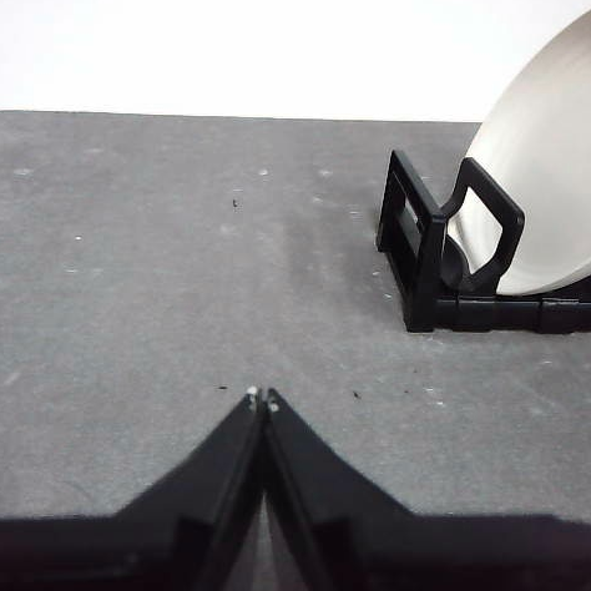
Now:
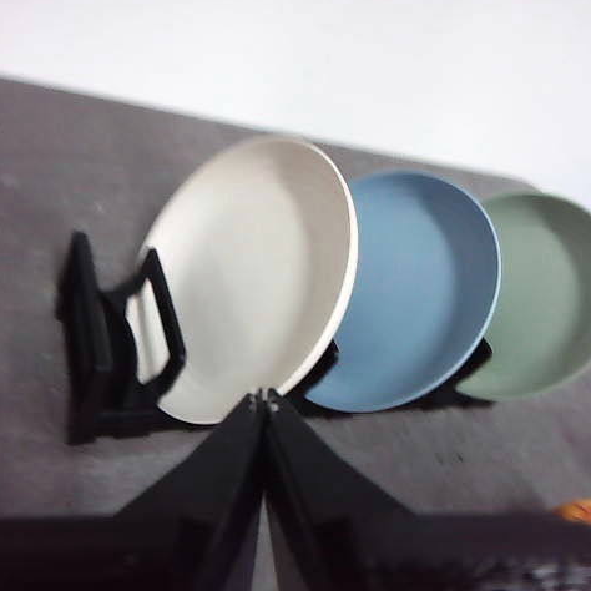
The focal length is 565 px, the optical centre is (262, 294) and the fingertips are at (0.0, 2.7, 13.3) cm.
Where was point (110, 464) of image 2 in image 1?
[454, 347]
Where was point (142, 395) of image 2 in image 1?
[477, 285]
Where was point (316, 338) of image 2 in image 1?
out of view
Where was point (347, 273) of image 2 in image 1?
out of view
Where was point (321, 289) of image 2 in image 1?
out of view
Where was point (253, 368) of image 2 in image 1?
out of view
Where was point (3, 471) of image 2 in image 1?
[352, 341]
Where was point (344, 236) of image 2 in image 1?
out of view
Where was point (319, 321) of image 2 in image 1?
out of view
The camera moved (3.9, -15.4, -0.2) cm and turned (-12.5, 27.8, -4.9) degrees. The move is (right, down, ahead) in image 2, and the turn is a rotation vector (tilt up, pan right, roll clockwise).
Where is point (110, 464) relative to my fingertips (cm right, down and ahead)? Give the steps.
Match in image 1: (454, 347)
Lens distortion: small
Corrected for the turn = (454, 347) rotated by (12.5, -27.8, 4.9) degrees = (172, 225)
Shift in y = 225 - 464 = -239 px
Pixels from centre = 225 - 294 = -69 px
Depth = (focal length * move down - pixels from centre * move ahead) / shift = (565 * (-15.4) - (-69) * (-0.2)) / (-239) = (-8701 - 13.8) / (-239) = -8714.8 / (-239) = 36.5 cm
Right of the camera = (x - centre x) * depth / focal length = (110 - 262) * 36.5 / 565 = -9.8 cm
Down from the camera = (y - centre y) * depth / focal length = (464 - 294) * 36.5 / 565 = 11.0 cm
Offset = (right, down, depth) - fingertips = (-9.8, 11.0, 36.5) - (0.0, 2.7, 13.3) = (-9.8, 8.3, 23.2) cm
Between the fingers? no
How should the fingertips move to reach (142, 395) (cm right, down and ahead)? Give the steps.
Match in image 1: (477, 285)
Lens distortion: small
Corrected for the turn = (477, 285) rotated by (12.5, -27.8, 4.9) degrees = (199, 168)
Shift in y = 168 - 395 = -227 px
Pixels from centre = 168 - 294 = -126 px
Depth = (focal length * move down - pixels from centre * move ahead) / shift = (565 * (-15.4) - (-126) * (-0.2)) / (-227) = (-8701 - 25.2) / (-227) = -8726.2 / (-227) = 38.4 cm
Right of the camera = (x - centre x) * depth / focal length = (142 - 262) * 38.4 / 565 = -8.2 cm
Down from the camera = (y - centre y) * depth / focal length = (395 - 294) * 38.4 / 565 = 6.9 cm
Offset = (right, down, depth) - fingertips = (-8.2, 6.9, 38.4) - (0.0, 2.7, 13.3) = (-8.2, 4.2, 25.1) cm
Between the fingers? no
